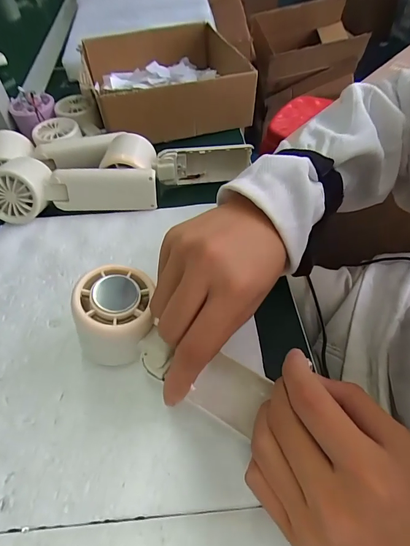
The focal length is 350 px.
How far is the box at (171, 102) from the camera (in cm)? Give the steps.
Edges: (88, 78), (257, 78)
Real size ≈ 25.1 cm
Apparent size = 257 − 88 = 169 px
Distance from the camera = focal length × real size ÷ apparent size = 350 × 25.1 ÷ 169 = 52.0 cm
